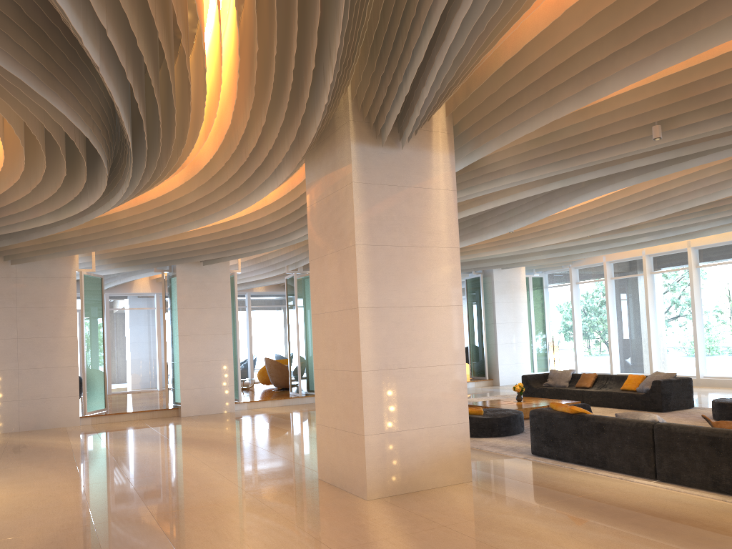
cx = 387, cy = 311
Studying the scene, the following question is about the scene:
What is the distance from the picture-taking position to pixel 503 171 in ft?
26.9

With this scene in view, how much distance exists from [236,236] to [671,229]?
363 inches

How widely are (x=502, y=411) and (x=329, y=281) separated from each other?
441 centimetres

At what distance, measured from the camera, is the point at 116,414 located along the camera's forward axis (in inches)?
559

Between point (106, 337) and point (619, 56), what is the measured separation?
19455 millimetres

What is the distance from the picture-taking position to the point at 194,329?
14.8 meters

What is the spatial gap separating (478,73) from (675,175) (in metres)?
5.27

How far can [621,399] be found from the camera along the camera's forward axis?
39.4 ft

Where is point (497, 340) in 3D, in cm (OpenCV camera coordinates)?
(330, 89, 1902)

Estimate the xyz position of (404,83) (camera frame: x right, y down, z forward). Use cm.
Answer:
(13, -184, 513)

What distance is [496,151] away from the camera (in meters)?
7.97

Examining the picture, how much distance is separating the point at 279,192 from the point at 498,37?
5798 mm

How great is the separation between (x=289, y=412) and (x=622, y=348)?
9.85 m

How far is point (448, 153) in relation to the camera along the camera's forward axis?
686 centimetres

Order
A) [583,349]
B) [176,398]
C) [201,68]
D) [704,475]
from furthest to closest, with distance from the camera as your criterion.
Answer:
[583,349], [176,398], [201,68], [704,475]

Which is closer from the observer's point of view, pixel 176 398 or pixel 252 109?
pixel 252 109

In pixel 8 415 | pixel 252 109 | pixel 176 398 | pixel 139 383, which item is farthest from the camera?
pixel 139 383

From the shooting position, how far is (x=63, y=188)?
338 inches

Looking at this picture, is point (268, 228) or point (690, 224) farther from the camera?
point (690, 224)

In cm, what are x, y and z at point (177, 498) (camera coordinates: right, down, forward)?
(-220, 196, 662)

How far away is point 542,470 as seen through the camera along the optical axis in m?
7.14

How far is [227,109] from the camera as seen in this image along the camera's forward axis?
6864mm
